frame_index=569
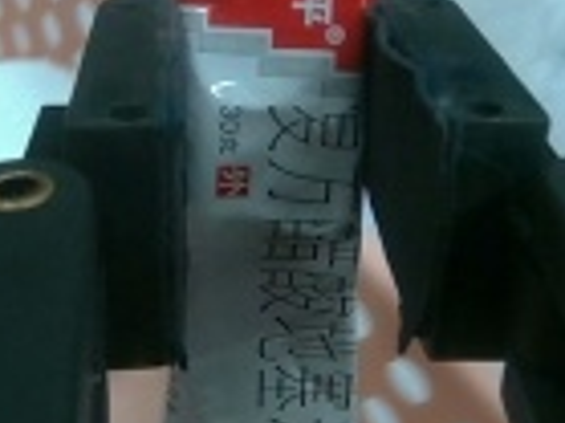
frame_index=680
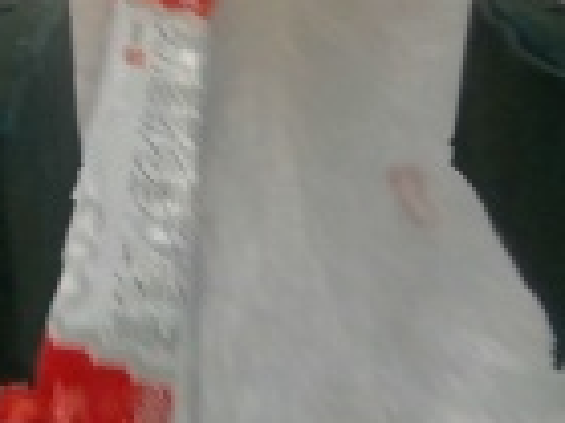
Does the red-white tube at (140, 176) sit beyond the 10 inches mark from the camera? No.
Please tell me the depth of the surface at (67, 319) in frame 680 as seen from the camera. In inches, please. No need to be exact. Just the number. 6
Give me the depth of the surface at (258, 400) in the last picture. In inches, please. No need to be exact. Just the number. 6
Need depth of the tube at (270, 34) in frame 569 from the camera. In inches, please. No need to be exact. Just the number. 4
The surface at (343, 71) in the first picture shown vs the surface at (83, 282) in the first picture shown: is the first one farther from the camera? Yes.
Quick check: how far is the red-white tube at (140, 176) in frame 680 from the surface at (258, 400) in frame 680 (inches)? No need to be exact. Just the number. 2
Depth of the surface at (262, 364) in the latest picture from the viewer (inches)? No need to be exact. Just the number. 6
